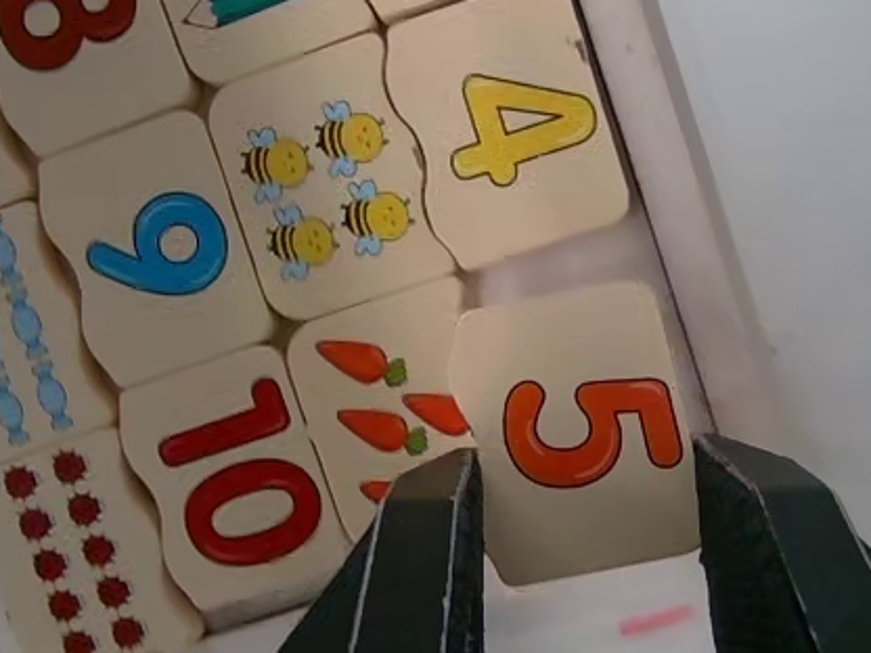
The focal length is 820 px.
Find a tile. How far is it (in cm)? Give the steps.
Pixel: (493, 86)
Edges: (468, 2), (543, 244)
Apparent size = sqrt((543 - 468)^2 + (244 - 2)^2) = 253 px
True size ≈ 3.5 cm
Depth = focal length * true size / apparent size = 820 * 3.5 / 253 = 11.3 cm
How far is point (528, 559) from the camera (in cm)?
10.0
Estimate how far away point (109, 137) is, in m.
0.12
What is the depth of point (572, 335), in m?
0.10
